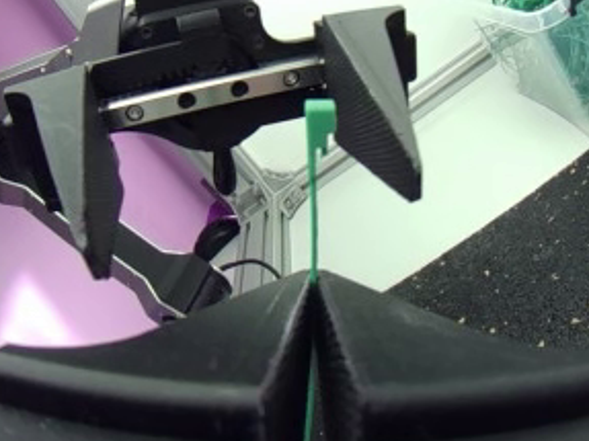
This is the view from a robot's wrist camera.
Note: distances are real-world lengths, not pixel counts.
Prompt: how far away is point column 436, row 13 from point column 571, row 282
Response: about 546 millimeters

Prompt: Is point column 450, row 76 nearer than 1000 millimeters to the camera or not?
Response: yep

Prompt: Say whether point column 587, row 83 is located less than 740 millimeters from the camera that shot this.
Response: yep

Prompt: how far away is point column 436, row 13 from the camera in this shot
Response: about 702 millimeters

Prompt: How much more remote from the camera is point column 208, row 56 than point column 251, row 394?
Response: about 119 millimeters

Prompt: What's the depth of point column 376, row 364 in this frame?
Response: about 51 millimeters

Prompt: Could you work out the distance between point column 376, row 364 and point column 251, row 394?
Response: about 16 millimeters

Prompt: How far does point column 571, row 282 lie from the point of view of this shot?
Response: about 333 millimeters

